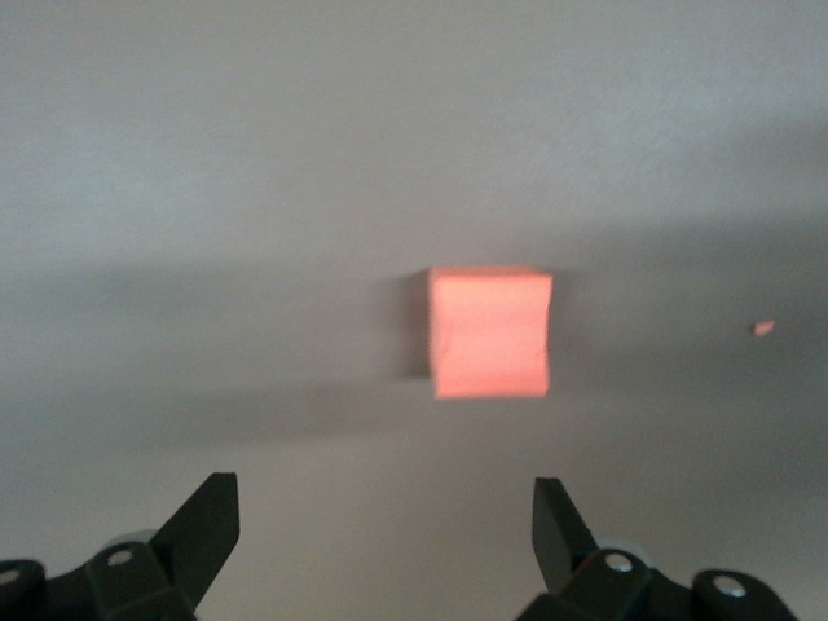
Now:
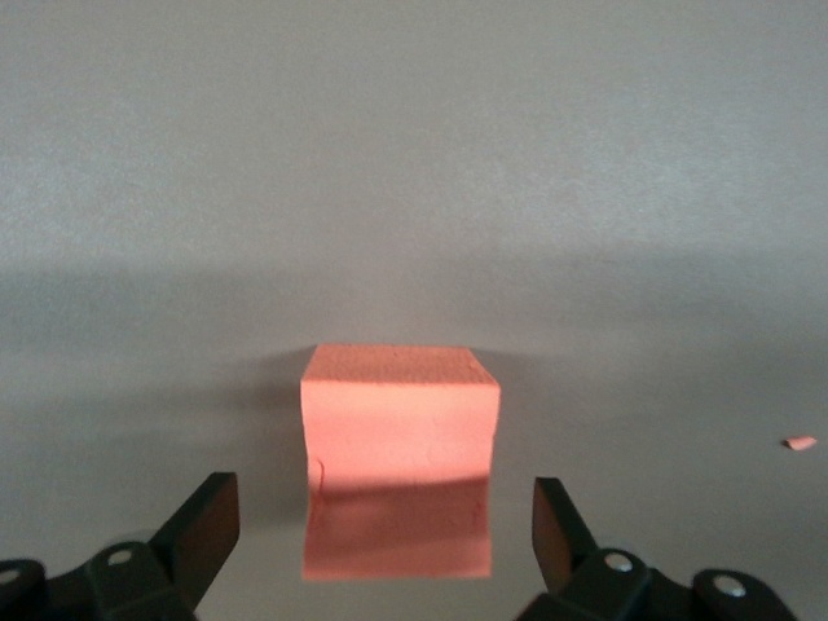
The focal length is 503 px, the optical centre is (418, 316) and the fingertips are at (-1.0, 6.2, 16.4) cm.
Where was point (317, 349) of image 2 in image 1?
[432, 268]
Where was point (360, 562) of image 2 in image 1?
[473, 383]
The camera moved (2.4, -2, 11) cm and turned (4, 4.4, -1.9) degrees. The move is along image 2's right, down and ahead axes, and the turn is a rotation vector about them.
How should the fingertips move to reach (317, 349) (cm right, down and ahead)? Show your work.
In image 1: (432, 268)
Lens distortion: small
Without the rotation = (432, 268) rotated by (-4, -4.4, 1.9) degrees = (394, 303)
Disparity in x = 394 - 317 = 77 px
Pixels from centre = 394 - 418 = -24 px
Depth = (focal length * move right - pixels from centre * move ahead) / disparity = (503 * 2.4 - (-24) * 11) / 77 = (1207.2 - (-264)) / 77 = 1471.2 / 77 = 19.1 cm
Right of the camera = (x - centre x) * depth / focal length = (317 - 418) * 19.1 / 503 = -3.8 cm
Down from the camera = (y - centre y) * depth / focal length = (349 - 316) * 19.1 / 503 = 1.3 cm
From the fingertips = (right, down, depth) - fingertips = (-3.8, 1.3, 19.1) - (-1.0, 6.2, 16.4) = (-2.8, -4.9, 2.7) cm
Between the fingers? no
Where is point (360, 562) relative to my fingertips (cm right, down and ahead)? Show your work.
In image 1: (473, 383)
Lens distortion: small
Without the rotation = (473, 383) rotated by (-4, -4.4, 1.9) degrees = (432, 420)
Disparity in y = 420 - 562 = -142 px
Pixels from centre = 420 - 316 = 104 px
Depth = (focal length * move down - pixels from centre * move ahead) / disparity = (503 * (-2) - 104 * 11) / (-142) = (-1006 - 1144) / (-142) = -2150 / (-142) = 15.1 cm
Right of the camera = (x - centre x) * depth / focal length = (360 - 418) * 15.1 / 503 = -1.7 cm
Down from the camera = (y - centre y) * depth / focal length = (562 - 316) * 15.1 / 503 = 7.4 cm
From the fingertips = (right, down, depth) - fingertips = (-1.7, 7.4, 15.1) - (-1.0, 6.2, 16.4) = (-0.7, 1.2, -1.3) cm
Between the fingers? maybe
